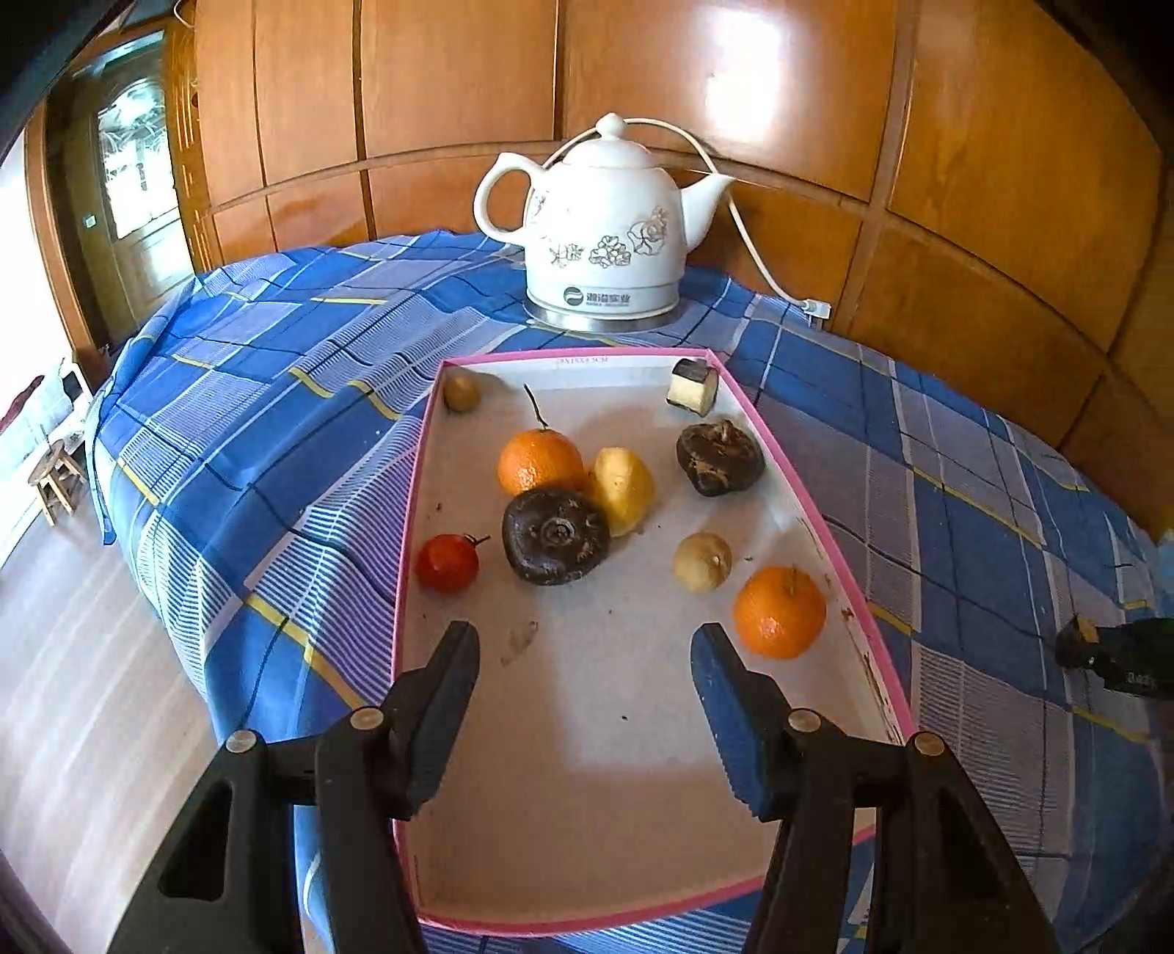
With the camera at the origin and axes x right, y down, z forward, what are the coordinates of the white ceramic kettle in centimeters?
(2.0, -22.2, 30.6)
